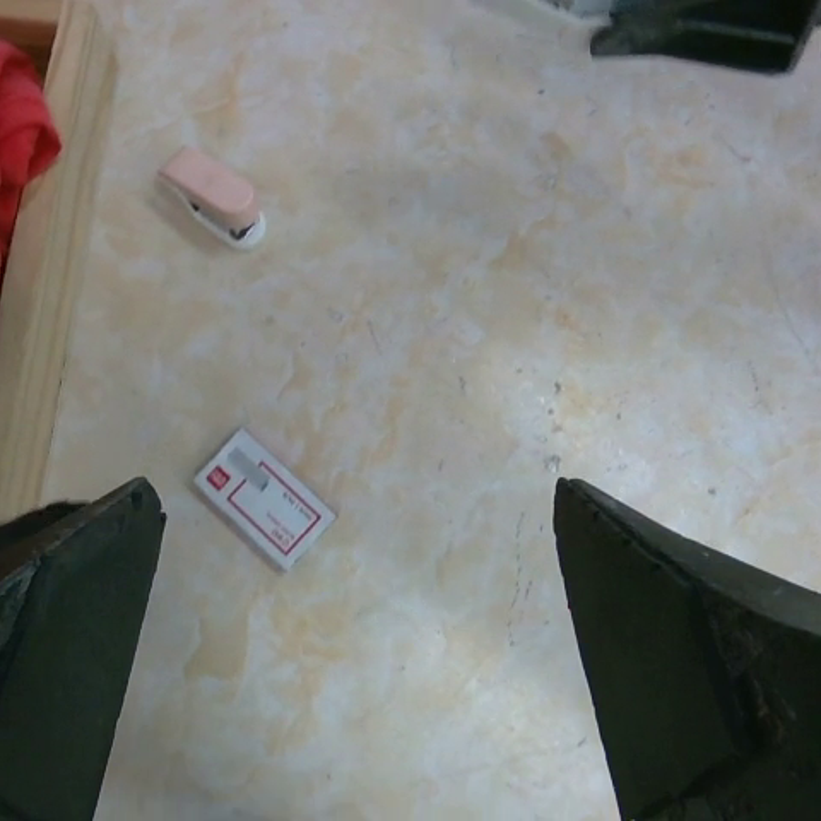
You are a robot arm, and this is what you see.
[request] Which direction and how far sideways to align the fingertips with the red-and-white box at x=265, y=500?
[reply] 4.7 centimeters to the left
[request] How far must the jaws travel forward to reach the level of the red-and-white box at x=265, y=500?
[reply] 10.4 centimeters
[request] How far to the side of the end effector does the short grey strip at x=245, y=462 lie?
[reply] 5.8 centimeters to the left
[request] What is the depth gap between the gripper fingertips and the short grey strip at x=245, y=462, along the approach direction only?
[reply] 12.1 centimeters
